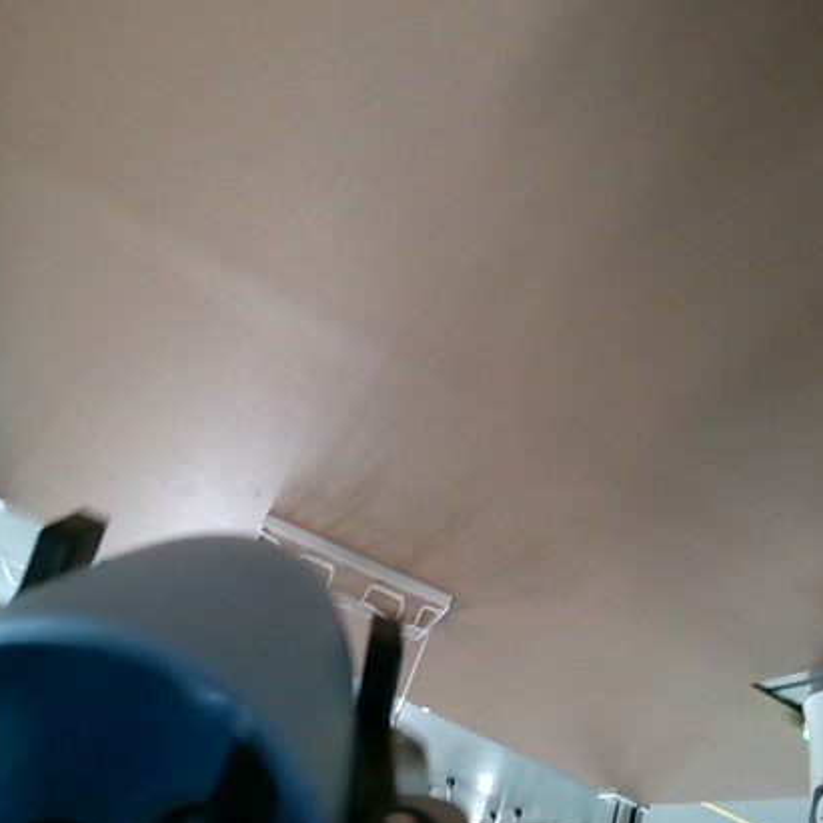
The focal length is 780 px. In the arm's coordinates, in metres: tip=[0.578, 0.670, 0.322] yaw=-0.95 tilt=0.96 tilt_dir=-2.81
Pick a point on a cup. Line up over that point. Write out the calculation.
Cup: pixel (103, 741)
Spot straight below the gripper: (358, 668)
Error right in the image ~ -0.054 m
Error up in the image ~ -0.022 m
Image right, in the arm's axes = (cos(yaw), sin(yaw)) = (cos(-0.95), sin(-0.95)) = (0.582, -0.813)
Image up, in the arm's axes = (-sin(yaw), cos(yaw)) = (0.813, 0.582)
Move = error right * image right + error up * image up = -0.054 * (0.582, -0.813) + (-0.022) * (0.813, 0.582) = (-0.049, 0.031) m
Goal = tip + move = (0.578, 0.670) + (-0.049, 0.031) = (0.529, 0.701) m
Distance to move = sqrt((-0.049)**2 + 0.031**2) = 0.058 m
Already lined up (within 0.02 m)? 0.058 >= 0.02, so no
